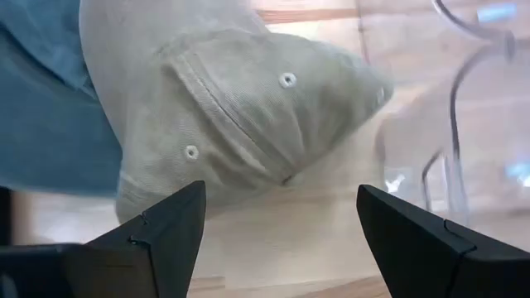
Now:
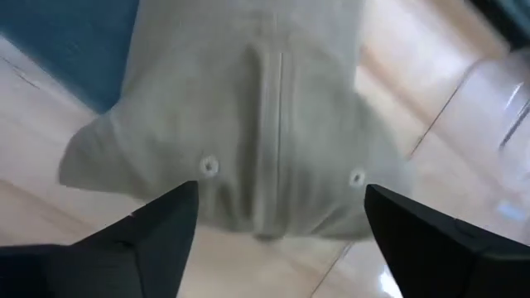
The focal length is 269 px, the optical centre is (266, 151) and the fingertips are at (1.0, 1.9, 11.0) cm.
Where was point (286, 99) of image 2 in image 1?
[202, 72]
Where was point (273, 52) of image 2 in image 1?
[177, 58]
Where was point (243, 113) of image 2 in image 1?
[183, 102]
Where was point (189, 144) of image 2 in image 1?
[170, 150]
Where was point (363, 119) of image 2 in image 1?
[266, 44]
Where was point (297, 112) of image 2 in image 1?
[215, 74]
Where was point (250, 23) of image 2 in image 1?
[155, 54]
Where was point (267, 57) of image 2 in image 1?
[175, 63]
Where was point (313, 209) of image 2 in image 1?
[281, 125]
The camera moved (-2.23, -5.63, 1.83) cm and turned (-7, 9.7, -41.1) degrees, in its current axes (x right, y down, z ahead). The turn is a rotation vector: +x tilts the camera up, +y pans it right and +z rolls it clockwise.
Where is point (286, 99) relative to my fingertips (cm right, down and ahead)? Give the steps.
Same point in image 1: (202, 72)
Lens distortion: small
Without the rotation = (202, 72) rotated by (7, -9.7, 41.1) degrees = (238, -8)
Disparity in y = -8 - 99 = -107 px
Pixels from centre = -8 - 151 = -159 px
Depth = (focal length * move down - pixels from centre * move ahead) / disparity = (269 * (-5.63) - (-159) * 1.83) / (-107) = (-1514.47 - (-290.97)) / (-107) = -1223.5 / (-107) = 11.4 cm
Right of the camera = (x - centre x) * depth / focal length = (286 - 266) * 11.4 / 269 = 0.8 cm
Down from the camera = (y - centre y) * depth / focal length = (99 - 151) * 11.4 / 269 = -2.2 cm
Offset = (right, down, depth) - fingertips = (0.8, -2.2, 11.4) - (1.0, 1.9, 11.0) = (-0.2, -4.1, 0.4) cm
Would closing now pinch that exact spot? no
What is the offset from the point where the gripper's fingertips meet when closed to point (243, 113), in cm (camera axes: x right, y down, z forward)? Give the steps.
Same point in image 1: (183, 102)
Lens distortion: small
Without the rotation = (183, 102) rotated by (7, -9.7, 41.1) degrees = (201, 2)
Disparity in y = 2 - 113 = -111 px
Pixels from centre = 2 - 151 = -149 px
Depth = (focal length * move down - pixels from centre * move ahead) / disparity = (269 * (-5.63) - (-149) * 1.83) / (-111) = (-1514.47 - (-272.67)) / (-111) = -1241.8 / (-111) = 11.2 cm
Right of the camera = (x - centre x) * depth / focal length = (243 - 266) * 11.2 / 269 = -1.0 cm
Down from the camera = (y - centre y) * depth / focal length = (113 - 151) * 11.2 / 269 = -1.6 cm
Offset = (right, down, depth) - fingertips = (-1.0, -1.6, 11.2) - (1.0, 1.9, 11.0) = (-2.0, -3.5, 0.2) cm
Would closing now pinch that exact spot? no
